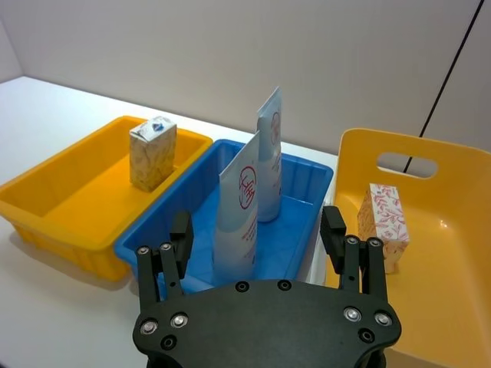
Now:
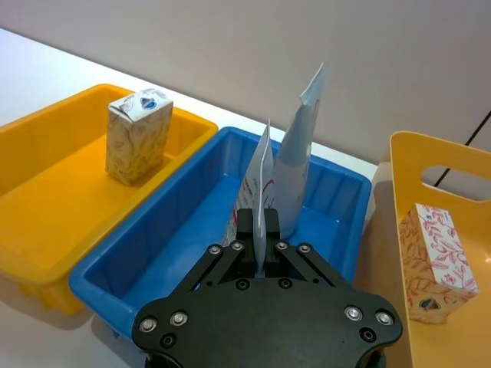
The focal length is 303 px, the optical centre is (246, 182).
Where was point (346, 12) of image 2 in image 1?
[306, 40]
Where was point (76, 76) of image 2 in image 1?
[100, 111]
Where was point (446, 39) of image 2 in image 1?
[387, 52]
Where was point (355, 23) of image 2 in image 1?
[315, 47]
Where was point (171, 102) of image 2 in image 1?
[175, 124]
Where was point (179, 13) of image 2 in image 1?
[177, 53]
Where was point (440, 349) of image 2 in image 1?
[391, 290]
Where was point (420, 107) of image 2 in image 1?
[378, 107]
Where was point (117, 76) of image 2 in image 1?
[132, 108]
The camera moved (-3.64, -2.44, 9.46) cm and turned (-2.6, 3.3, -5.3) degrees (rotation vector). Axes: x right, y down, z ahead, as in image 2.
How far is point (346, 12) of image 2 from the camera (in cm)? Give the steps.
In image 1: (306, 40)
Lens distortion: small
Without the rotation = (306, 40) rotated by (2.6, -3.3, 5.3) degrees = (303, 30)
Disparity in x = 303 − 346 = -43 px
Pixels from centre = 303 − 246 = 57 px
Depth = (focal length × move right − pixels from centre × move ahead) ÷ disparity = (303 × (-3.64) − 57 × 9.46) ÷ (-43) = (-1102.92 − 539.22) ÷ (-43) = -1642.14 ÷ (-43) = 38.2 cm
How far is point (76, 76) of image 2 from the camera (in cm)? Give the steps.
In image 1: (100, 111)
Lens distortion: small
Without the rotation = (100, 111) rotated by (2.6, -3.3, 5.3) degrees = (84, 79)
Disparity in x = 84 − 76 = 8 px, too small to triangulate
Depth by eye ≈ 51.1 cm
